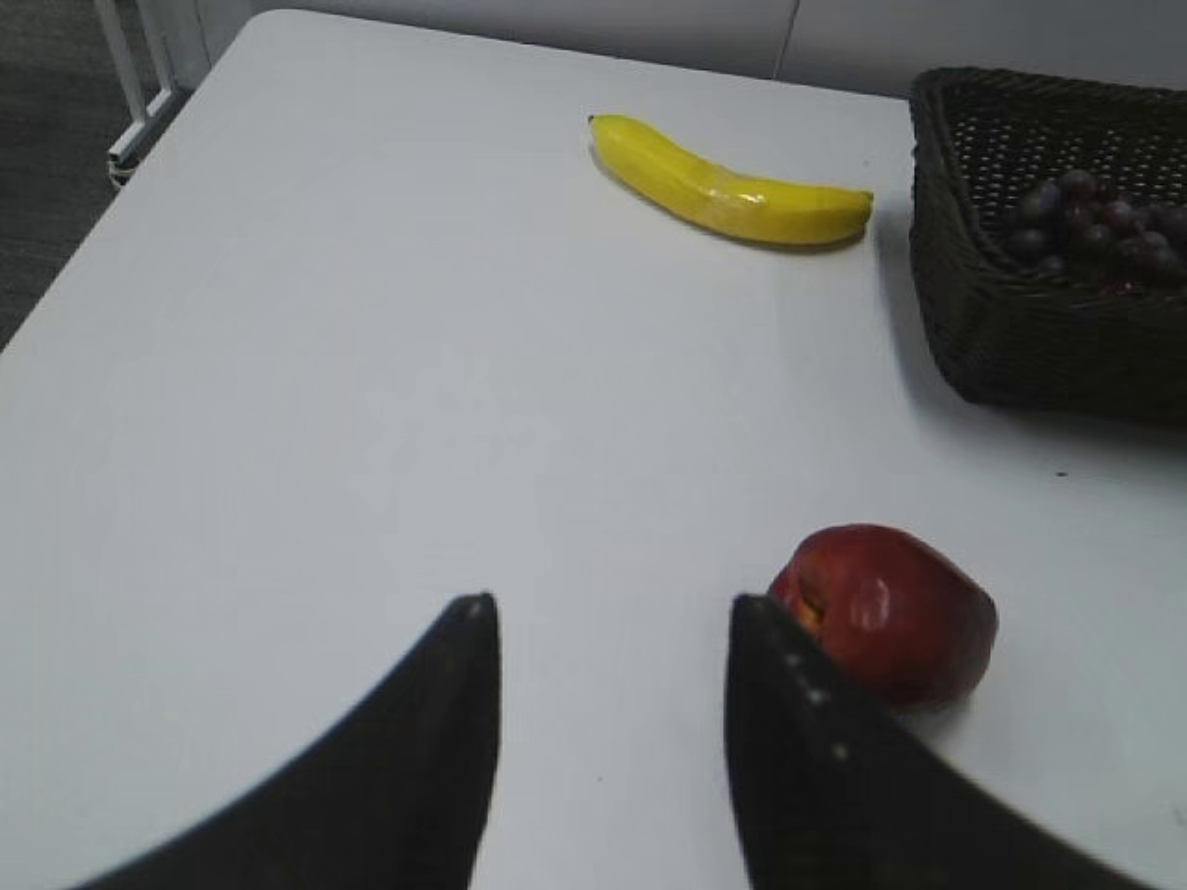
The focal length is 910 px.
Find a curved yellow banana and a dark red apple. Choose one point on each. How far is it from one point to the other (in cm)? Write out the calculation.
Curved yellow banana: at (727, 180), depth ≈ 51.0 cm
Dark red apple: at (887, 610), depth ≈ 30.0 cm
Offset across the image ≈ 19.6 cm
Depth offset = 51.0 - 30.0 = 21.0 cm
Total distance = sqrt(offset across the image^2 + depth offset^2) = sqrt(19.6^2 + 21.0^2) = 28.7 cm
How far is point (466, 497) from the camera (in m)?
0.393
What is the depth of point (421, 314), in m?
0.462
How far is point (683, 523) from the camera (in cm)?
39.1
